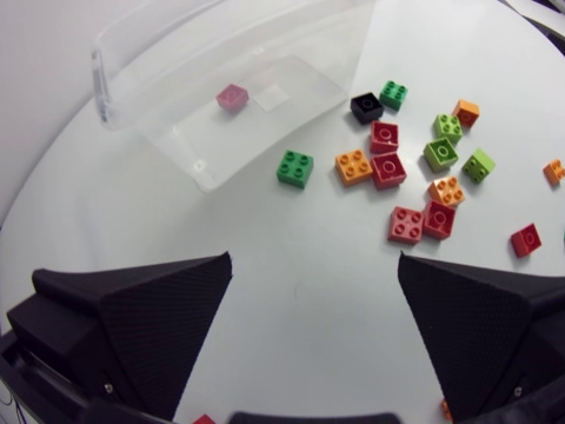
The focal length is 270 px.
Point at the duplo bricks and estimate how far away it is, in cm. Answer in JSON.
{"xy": [386, 171], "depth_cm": 27.8}
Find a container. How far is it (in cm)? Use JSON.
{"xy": [172, 140], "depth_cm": 19.4}
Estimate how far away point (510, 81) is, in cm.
37.9
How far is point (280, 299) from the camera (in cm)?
24.7
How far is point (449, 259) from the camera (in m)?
0.26
